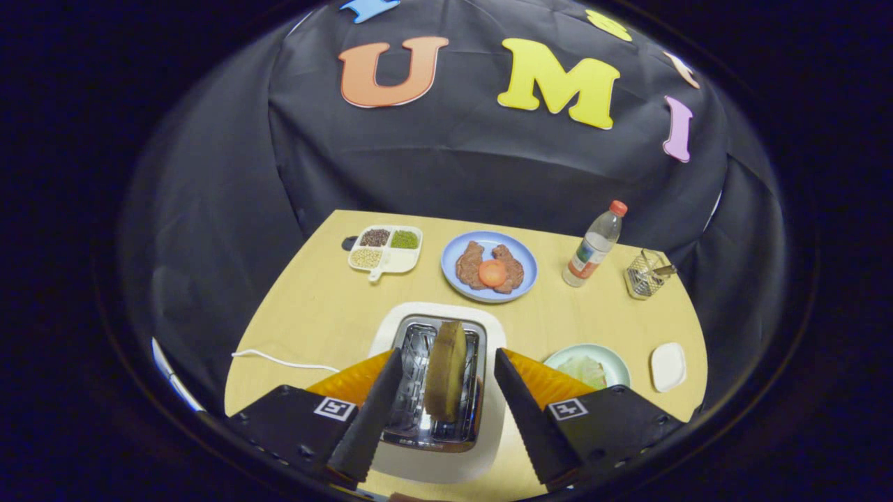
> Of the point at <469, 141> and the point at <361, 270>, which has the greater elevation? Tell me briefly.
It's the point at <469, 141>.
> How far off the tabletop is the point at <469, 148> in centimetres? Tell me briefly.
Its height is 20.8 cm.
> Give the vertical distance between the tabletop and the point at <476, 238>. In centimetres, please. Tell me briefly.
Its height is 2.0 cm.
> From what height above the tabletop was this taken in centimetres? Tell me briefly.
It's 36.0 cm up.
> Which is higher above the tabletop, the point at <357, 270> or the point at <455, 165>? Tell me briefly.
The point at <455, 165> is higher.
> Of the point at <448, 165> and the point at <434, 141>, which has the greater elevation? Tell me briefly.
It's the point at <434, 141>.
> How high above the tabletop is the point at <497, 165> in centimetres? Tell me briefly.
It's 15.8 cm up.
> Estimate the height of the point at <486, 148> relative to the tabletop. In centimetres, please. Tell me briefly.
It's 21.4 cm up.
